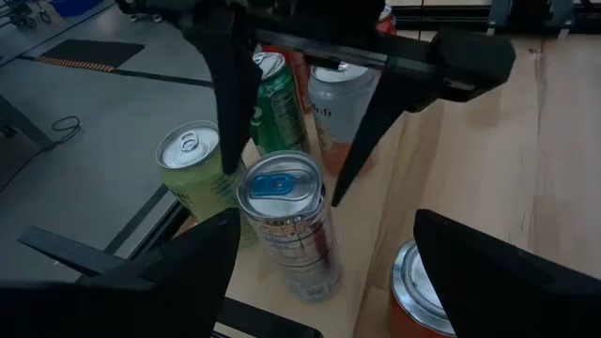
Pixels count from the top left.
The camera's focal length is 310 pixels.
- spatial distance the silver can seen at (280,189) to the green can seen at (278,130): 16.1 cm
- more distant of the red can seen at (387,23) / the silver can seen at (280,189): the red can
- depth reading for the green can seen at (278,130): 32.8 cm
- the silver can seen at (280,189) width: 4.4 cm
